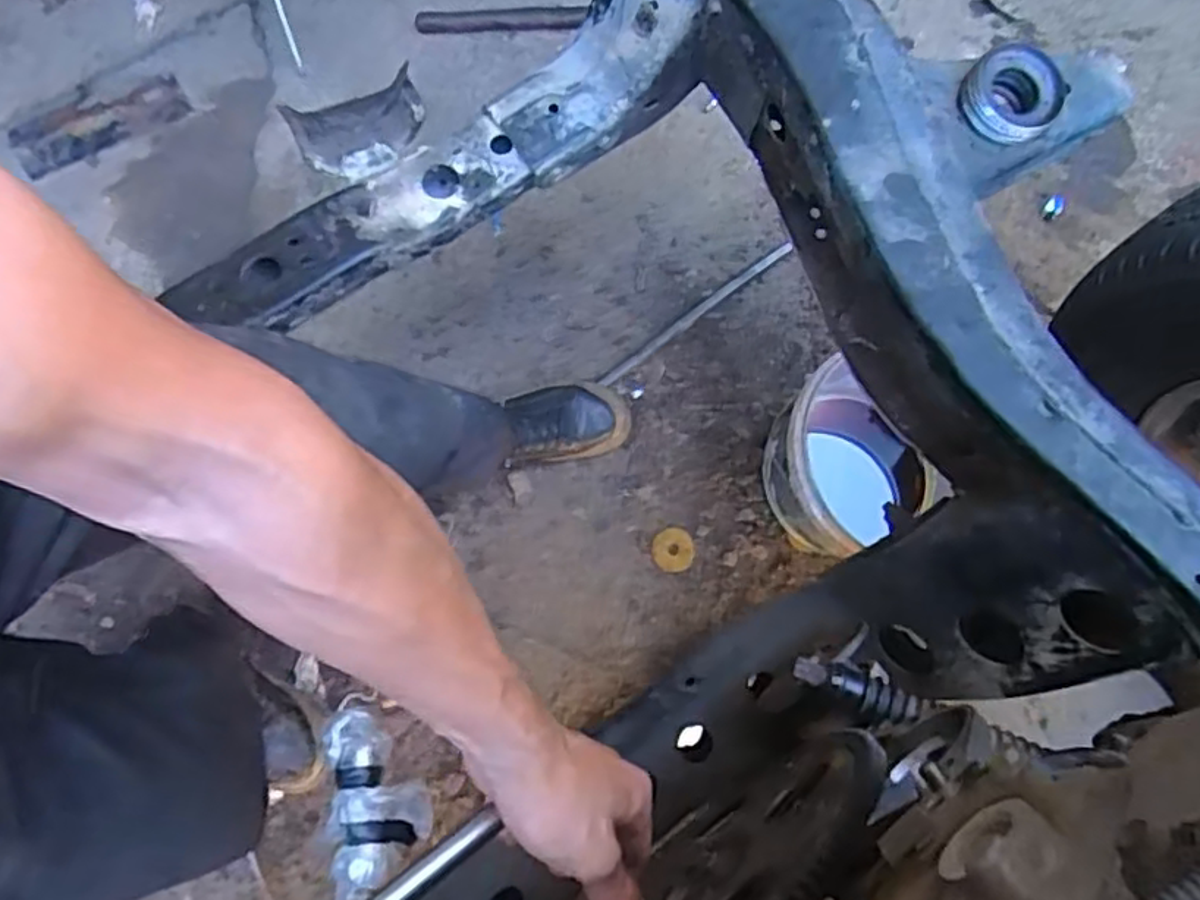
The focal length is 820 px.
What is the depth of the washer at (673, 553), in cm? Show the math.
Opposite edges: (673, 526), (673, 574)
True span ≈ 6.5 cm
Span in the image = 574 - 526 = 48 px
Distance from the camera = focal length * true span / span in the image = 820 * 6.5 / 48 = 111.0 cm
